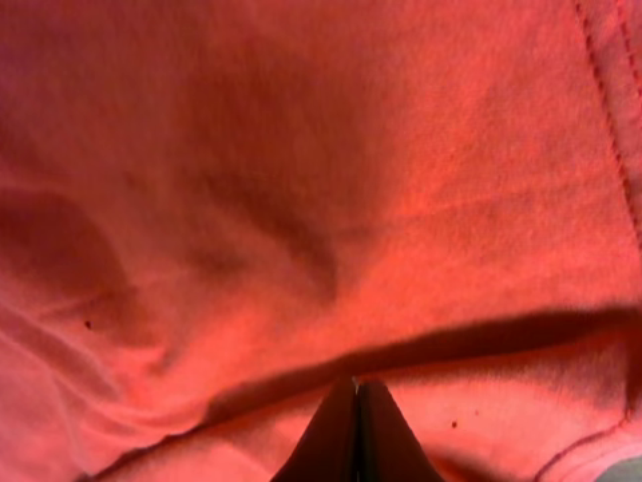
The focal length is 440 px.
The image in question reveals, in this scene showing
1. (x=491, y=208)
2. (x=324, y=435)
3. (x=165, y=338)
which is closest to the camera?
(x=324, y=435)

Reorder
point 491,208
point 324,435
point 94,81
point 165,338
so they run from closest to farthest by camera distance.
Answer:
point 324,435
point 491,208
point 94,81
point 165,338

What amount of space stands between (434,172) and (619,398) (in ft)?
0.238

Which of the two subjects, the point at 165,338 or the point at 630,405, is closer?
the point at 630,405

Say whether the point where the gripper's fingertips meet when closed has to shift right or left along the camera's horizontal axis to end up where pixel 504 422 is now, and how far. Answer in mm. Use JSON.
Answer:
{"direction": "right", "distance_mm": 43}

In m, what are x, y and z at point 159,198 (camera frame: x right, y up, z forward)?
(-0.046, 0.012, 0.130)

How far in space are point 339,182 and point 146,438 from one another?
0.135m

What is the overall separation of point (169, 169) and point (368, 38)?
66 millimetres

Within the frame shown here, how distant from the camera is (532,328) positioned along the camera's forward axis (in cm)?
10.6

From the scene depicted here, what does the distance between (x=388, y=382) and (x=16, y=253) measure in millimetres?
130

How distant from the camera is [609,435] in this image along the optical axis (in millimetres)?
106

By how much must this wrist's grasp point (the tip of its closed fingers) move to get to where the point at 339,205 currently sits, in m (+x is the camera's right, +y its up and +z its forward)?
(-0.003, 0.044, 0.017)

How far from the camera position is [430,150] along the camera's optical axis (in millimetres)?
99

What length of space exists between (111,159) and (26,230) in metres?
0.046

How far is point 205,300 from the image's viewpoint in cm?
13.6

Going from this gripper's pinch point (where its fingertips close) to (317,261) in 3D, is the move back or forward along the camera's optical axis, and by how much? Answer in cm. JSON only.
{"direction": "forward", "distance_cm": 2.5}

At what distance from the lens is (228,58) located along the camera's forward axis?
0.348 feet

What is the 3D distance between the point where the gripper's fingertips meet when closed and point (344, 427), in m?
0.027

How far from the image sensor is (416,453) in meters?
0.060

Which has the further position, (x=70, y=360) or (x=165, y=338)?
(x=70, y=360)

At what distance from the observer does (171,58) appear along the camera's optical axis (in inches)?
4.36

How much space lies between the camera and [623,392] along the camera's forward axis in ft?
0.327

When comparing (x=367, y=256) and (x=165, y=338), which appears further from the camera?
(x=165, y=338)

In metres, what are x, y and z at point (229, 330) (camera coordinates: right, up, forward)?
(-0.028, -0.028, 0.138)

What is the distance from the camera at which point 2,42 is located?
0.409 feet

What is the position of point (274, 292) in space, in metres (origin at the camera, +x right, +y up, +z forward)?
(-0.013, -0.015, 0.128)

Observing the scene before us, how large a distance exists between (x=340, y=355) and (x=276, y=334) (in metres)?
0.021
